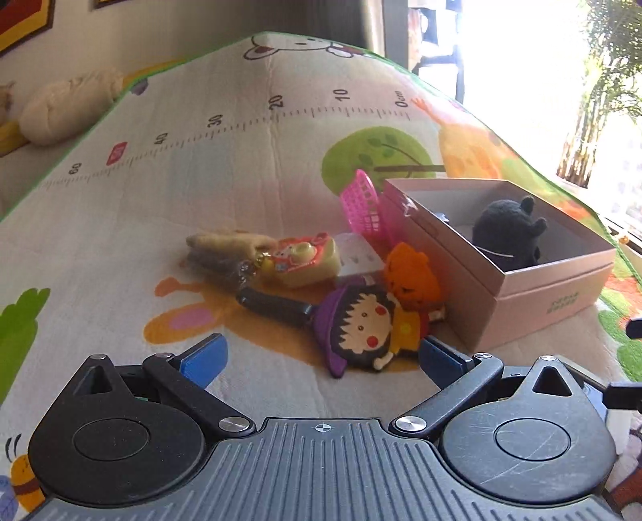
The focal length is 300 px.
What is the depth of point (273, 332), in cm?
21.6
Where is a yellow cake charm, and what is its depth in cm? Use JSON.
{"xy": [304, 261], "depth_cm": 24.6}
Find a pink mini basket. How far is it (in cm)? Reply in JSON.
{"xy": [363, 206], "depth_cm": 30.9}
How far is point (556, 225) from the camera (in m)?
0.27
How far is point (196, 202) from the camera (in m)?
0.37
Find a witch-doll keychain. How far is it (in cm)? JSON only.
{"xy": [365, 325], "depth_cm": 20.5}
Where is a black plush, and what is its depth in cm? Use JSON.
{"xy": [507, 232], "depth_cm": 24.8}
